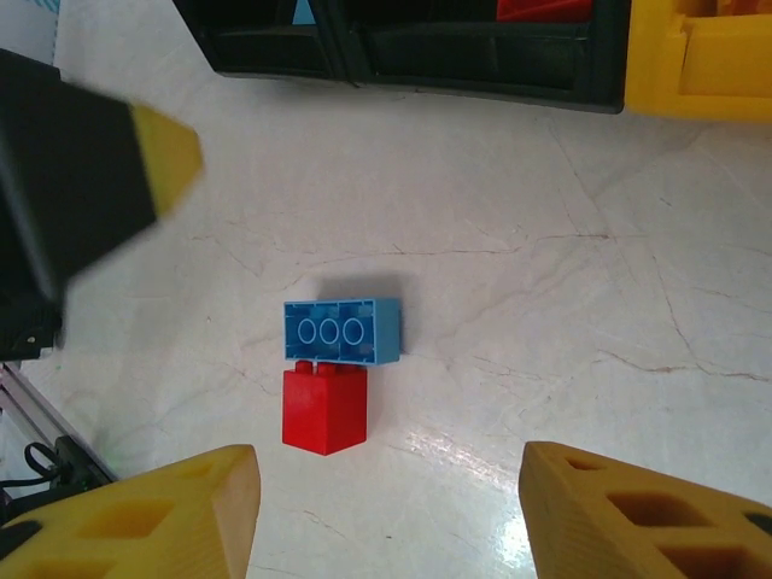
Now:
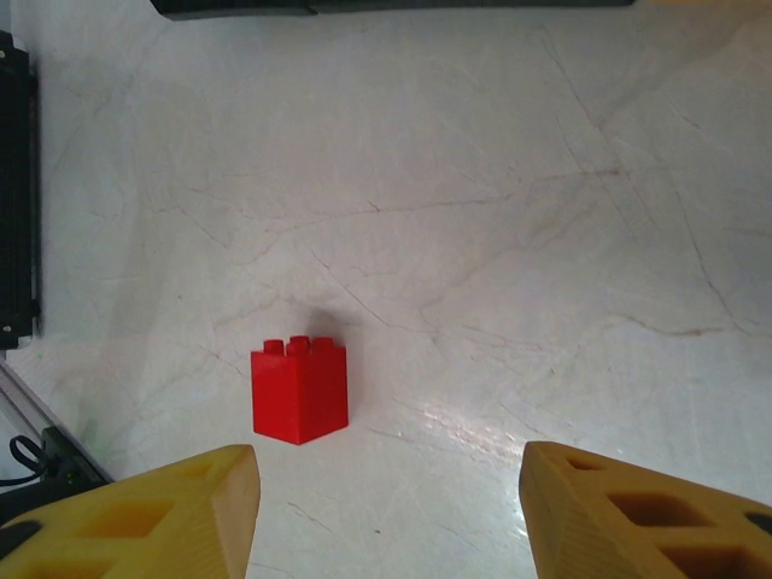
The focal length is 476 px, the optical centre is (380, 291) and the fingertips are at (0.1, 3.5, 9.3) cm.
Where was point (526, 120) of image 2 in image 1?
[533, 188]
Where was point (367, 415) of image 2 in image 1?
[384, 431]
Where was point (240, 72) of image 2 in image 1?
[279, 125]
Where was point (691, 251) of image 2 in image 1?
[664, 304]
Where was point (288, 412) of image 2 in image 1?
[316, 425]
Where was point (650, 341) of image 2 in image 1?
[630, 376]
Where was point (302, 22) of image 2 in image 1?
[340, 87]
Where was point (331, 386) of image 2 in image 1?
[353, 404]
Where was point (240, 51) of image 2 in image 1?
[280, 106]
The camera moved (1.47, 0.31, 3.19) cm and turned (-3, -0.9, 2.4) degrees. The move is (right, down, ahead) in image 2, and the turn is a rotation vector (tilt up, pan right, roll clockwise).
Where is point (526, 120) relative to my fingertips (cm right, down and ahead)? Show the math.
Same point in image 1: (533, 188)
Lens distortion: small
With the camera's turn undone = (533, 188) rotated by (3, 0.9, -2.4) degrees = (538, 154)
Shift in y = 154 - 120 = 34 px
Pixels from centre = 154 - 291 = -137 px
Depth = (focal length * move down - pixels from centre * move ahead) / shift = (476 * 0.31 - (-137) * 3.19) / 34 = (147.56 - (-437.03)) / 34 = 584.59 / 34 = 17.2 cm
Right of the camera = (x - centre x) * depth / focal length = (526 - 380) * 17.2 / 476 = 5.3 cm
Down from the camera = (y - centre y) * depth / focal length = (120 - 291) * 17.2 / 476 = -6.2 cm
From the fingertips = (right, down, depth) - fingertips = (5.3, -6.2, 17.2) - (0.1, 3.5, 9.3) = (5.2, -9.7, 7.9) cm
Between the fingers? no
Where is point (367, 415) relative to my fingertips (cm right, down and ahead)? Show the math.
Same point in image 1: (384, 431)
Lens distortion: small
With the camera's turn undone = (384, 431) rotated by (3, 0.9, -2.4) degrees = (397, 404)
Shift in x = 397 - 367 = 30 px
Pixels from centre = 397 - 380 = 17 px
Depth = (focal length * move right - pixels from centre * move ahead) / shift = (476 * 1.47 - 17 * 3.19) / 30 = (699.72 - 54.23) / 30 = 645.49 / 30 = 21.5 cm
Right of the camera = (x - centre x) * depth / focal length = (367 - 380) * 21.5 / 476 = -0.6 cm
Down from the camera = (y - centre y) * depth / focal length = (415 - 291) * 21.5 / 476 = 5.6 cm
From the fingertips = (right, down, depth) - fingertips = (-0.6, 5.6, 21.5) - (0.1, 3.5, 9.3) = (-0.7, 2.1, 12.2) cm
Between the fingers? no
